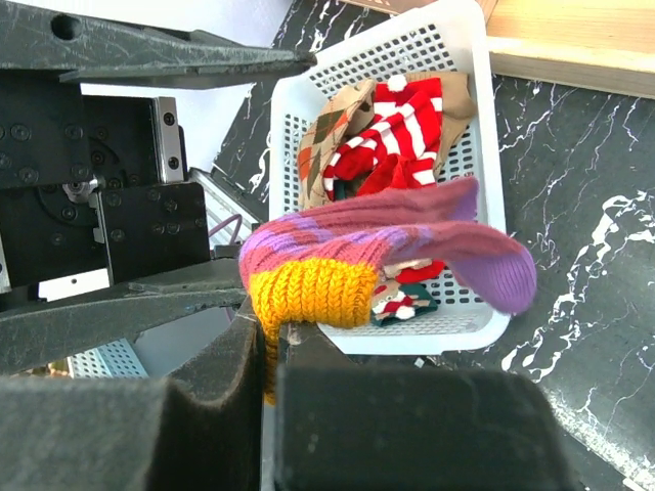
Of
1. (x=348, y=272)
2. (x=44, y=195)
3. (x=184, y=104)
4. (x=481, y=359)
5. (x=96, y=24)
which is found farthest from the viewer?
(x=184, y=104)

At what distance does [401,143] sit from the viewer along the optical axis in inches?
19.76

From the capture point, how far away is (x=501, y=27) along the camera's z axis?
20.51 inches

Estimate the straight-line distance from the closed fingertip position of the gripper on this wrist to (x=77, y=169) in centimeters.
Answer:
9.1

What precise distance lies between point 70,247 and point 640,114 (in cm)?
49.7

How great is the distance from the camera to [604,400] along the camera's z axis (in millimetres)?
416

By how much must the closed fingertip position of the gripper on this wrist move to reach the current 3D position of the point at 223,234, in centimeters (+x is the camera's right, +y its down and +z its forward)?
(-16.0, -3.7, 59.6)

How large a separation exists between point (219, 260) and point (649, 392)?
40.7cm

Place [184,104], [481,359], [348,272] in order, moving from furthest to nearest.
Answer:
1. [184,104]
2. [481,359]
3. [348,272]

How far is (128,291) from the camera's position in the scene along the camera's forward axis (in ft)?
0.524

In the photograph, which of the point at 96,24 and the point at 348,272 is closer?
the point at 348,272

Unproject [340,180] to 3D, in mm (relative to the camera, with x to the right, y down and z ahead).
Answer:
(14, -73, 500)

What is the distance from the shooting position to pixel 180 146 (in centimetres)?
20.6

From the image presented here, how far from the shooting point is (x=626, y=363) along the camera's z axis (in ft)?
1.350

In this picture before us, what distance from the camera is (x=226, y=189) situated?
0.756 m

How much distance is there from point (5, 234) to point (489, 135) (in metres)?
0.376

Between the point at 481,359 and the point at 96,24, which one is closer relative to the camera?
the point at 96,24

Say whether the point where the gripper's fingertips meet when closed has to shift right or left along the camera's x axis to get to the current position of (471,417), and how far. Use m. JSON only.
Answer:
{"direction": "right", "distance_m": 0.027}

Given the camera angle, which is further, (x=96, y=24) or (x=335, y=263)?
(x=96, y=24)

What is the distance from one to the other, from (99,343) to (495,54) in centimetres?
47.6

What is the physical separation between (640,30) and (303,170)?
0.357 m

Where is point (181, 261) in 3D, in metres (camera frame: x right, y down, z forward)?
(-0.067, 0.007, 0.199)

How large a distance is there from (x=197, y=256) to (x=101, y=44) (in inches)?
3.82

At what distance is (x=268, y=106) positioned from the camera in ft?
2.378

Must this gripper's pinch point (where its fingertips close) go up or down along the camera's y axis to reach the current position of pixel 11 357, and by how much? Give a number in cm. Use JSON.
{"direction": "down", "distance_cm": 1.9}

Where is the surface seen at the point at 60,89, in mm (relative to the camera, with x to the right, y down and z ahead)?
(-97, -57, 155)

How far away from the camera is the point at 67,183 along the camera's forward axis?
0.524ft
